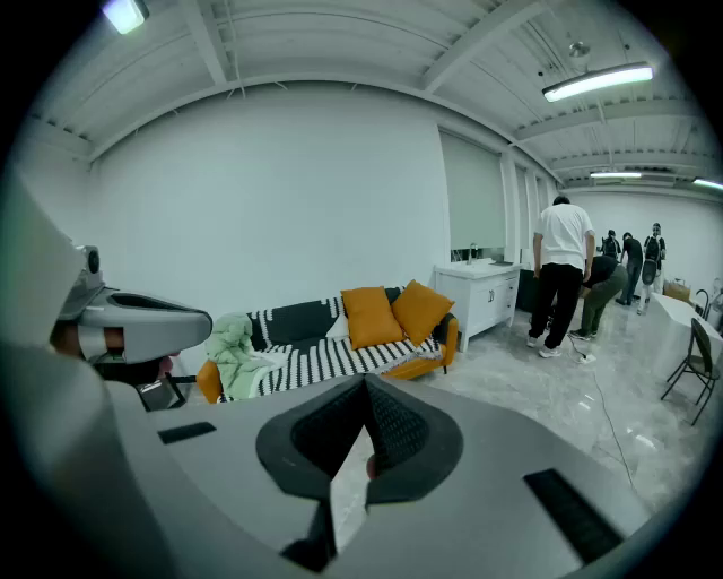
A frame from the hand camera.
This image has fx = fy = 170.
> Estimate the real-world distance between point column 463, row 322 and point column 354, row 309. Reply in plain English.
Roughly 1.06 metres in a straight line.
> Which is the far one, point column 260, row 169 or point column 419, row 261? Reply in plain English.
That's point column 419, row 261.
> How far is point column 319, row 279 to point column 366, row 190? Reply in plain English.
Close to 0.90 metres.
